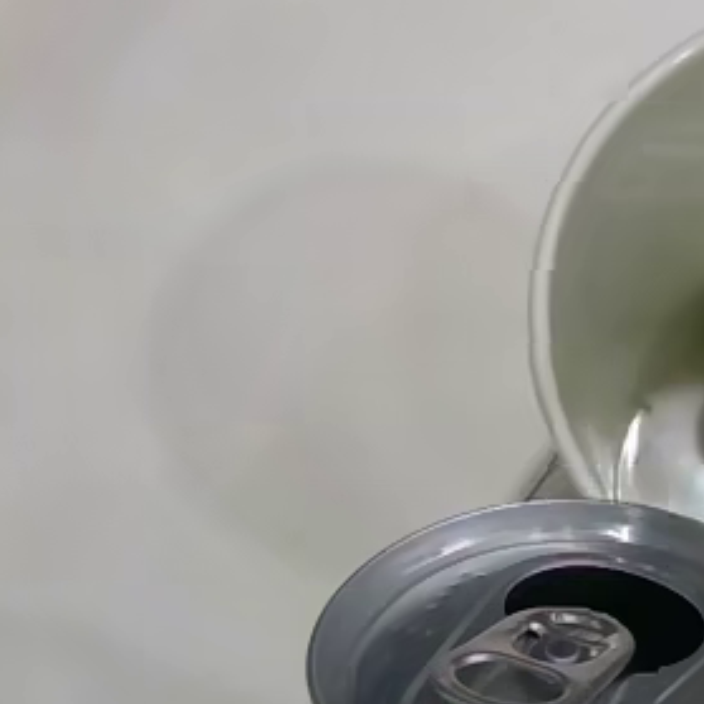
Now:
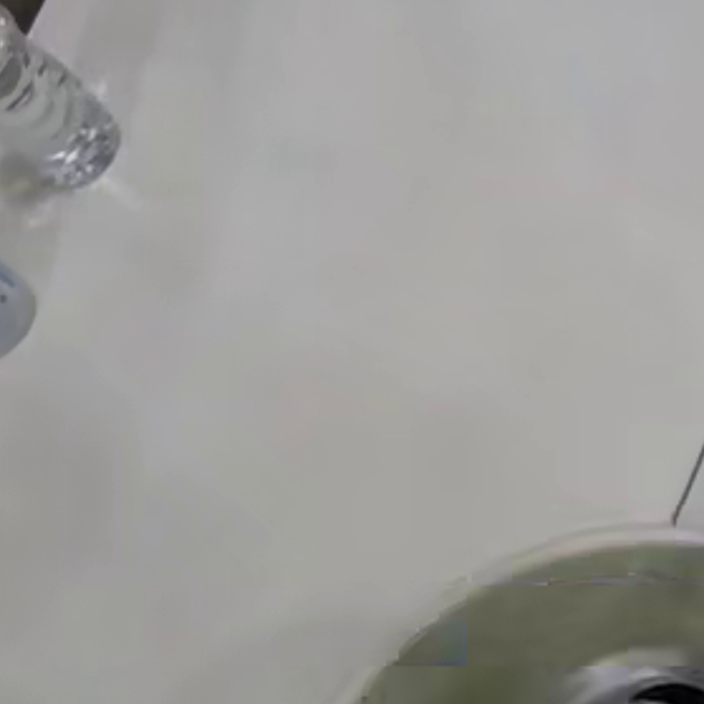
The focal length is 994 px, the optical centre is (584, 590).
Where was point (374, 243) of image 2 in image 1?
out of view
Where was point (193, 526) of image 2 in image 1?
[281, 46]
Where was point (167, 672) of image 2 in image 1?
[231, 184]
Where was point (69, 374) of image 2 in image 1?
out of view
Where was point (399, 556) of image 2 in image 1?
[501, 133]
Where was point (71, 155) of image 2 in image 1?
out of view
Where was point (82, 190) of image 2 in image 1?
out of view
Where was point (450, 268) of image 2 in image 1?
out of view
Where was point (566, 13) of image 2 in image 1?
out of view
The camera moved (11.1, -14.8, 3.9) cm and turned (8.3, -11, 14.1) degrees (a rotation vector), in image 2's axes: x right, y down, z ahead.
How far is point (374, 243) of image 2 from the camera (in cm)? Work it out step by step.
In image 1: out of view, so can't triangulate
Estimated depth ≈ 59.8 cm
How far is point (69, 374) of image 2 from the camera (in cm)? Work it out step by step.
In image 1: out of view, so can't triangulate
Estimated depth ≈ 63.5 cm
